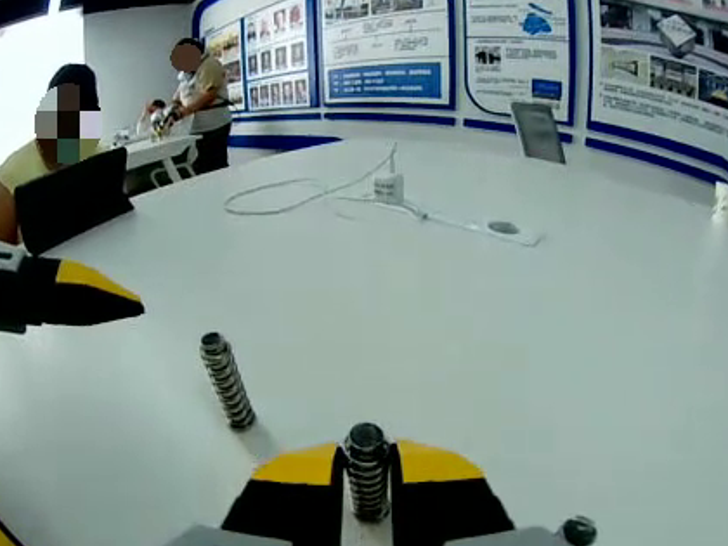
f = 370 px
<question>The spot at (378, 111) — depth?
a: 154 cm
b: 250 cm</question>
<answer>b</answer>
<question>The spot at (663, 347) — depth?
a: 21 cm
b: 3 cm
c: 11 cm
d: 6 cm</question>
<answer>a</answer>
<question>The spot at (611, 91) — depth?
a: 81 cm
b: 250 cm
c: 142 cm</question>
<answer>c</answer>
<question>The spot at (645, 174) — depth?
a: 148 cm
b: 82 cm</question>
<answer>a</answer>
<question>The spot at (241, 137) — depth?
a: 260 cm
b: 376 cm
c: 546 cm
d: 792 cm</question>
<answer>b</answer>
<question>The spot at (442, 87) — depth?
a: 339 cm
b: 209 cm</question>
<answer>b</answer>
<question>Depth estimate for the spot at (422, 385), please.
a: 14 cm
b: 20 cm
c: 43 cm
d: 30 cm</question>
<answer>b</answer>
